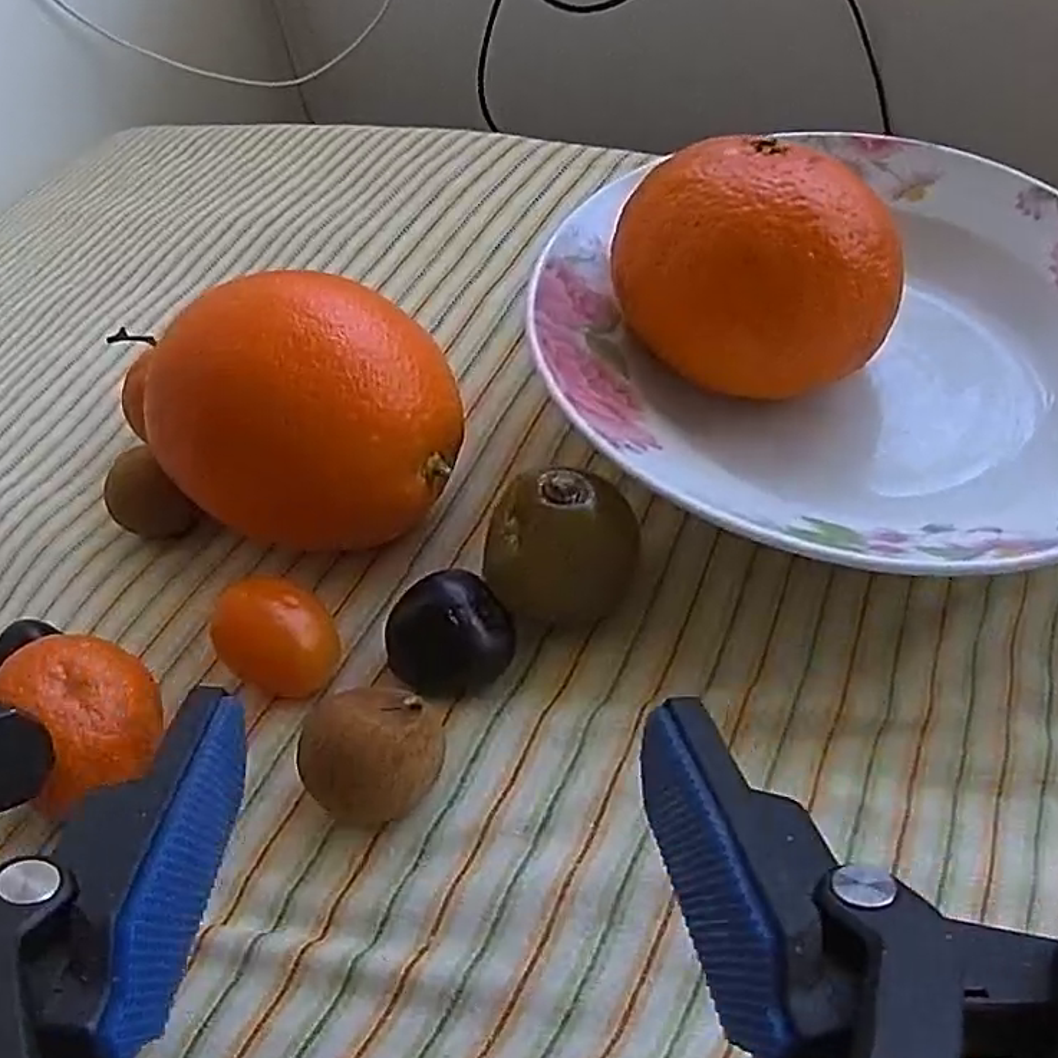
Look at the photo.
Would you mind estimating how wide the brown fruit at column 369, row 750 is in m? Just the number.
0.026
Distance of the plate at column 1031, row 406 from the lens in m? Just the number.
0.188
